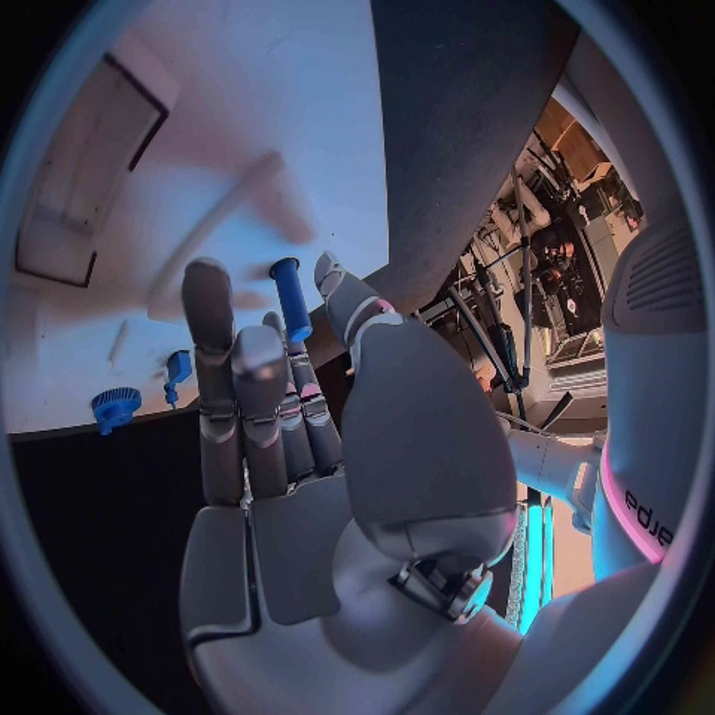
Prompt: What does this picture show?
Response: A fisheye view shows a grey robotic hand reaching toward a pale tabletop with a few blue parts on it, with a cluttered room in the background.

Prompt: the depth at the spot at pixel (x=344, y=154)?
Response: Approximately 8.1cm

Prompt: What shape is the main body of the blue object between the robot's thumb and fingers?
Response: It is a cylinder.

Prompt: Which of the spot at pixel (x=370, y=228) or the spot at pixel (x=501, y=356) is the shorter distance from the camera?
Response: The spot at pixel (x=370, y=228)

Prompt: How far does the blue peg located at (x=291, y=298) lie from the point of view of this shot?
Response: Approximately 11.9cm

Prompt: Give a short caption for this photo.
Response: Robot hand reaching over a table

